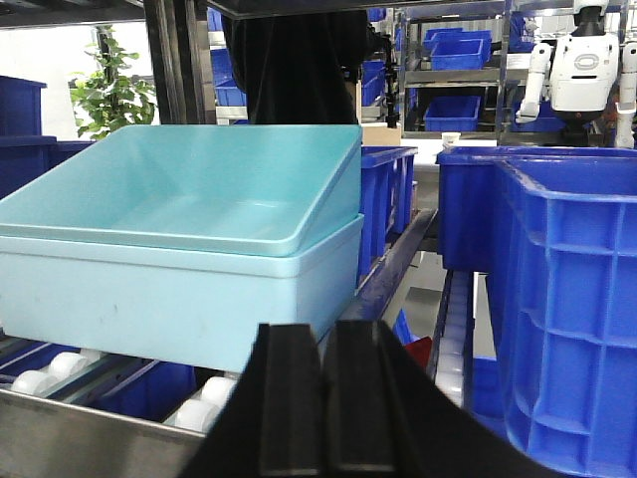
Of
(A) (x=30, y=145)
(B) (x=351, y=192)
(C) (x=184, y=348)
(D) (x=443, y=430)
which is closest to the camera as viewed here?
(D) (x=443, y=430)

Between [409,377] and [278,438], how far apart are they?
29 mm

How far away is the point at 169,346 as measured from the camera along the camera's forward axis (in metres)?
0.411

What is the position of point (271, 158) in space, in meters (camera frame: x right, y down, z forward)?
(-0.057, -0.076, 0.586)

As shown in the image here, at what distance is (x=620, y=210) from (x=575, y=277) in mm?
43

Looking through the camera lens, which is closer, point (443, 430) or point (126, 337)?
point (443, 430)

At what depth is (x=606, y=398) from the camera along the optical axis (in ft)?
0.903

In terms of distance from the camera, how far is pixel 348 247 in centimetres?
51.0

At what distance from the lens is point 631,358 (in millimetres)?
267

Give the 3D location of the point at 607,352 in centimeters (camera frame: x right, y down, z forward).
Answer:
(15.8, 7.1, 27.0)

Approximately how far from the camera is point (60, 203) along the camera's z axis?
50.9cm

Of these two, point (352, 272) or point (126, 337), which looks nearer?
point (126, 337)

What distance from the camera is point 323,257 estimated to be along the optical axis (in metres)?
0.426

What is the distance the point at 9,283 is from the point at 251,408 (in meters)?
0.437

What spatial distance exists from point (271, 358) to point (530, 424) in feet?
0.829

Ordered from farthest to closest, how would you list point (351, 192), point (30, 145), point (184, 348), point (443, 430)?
1. point (30, 145)
2. point (351, 192)
3. point (184, 348)
4. point (443, 430)

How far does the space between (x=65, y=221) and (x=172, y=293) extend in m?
0.192

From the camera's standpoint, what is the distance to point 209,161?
1.992ft

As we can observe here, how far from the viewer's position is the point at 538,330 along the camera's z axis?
0.294 metres

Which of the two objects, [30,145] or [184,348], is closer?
[184,348]

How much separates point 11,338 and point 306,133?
36.2cm

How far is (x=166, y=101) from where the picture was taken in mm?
906

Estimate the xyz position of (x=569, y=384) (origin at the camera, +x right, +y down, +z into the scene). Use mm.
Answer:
(144, 93, 283)
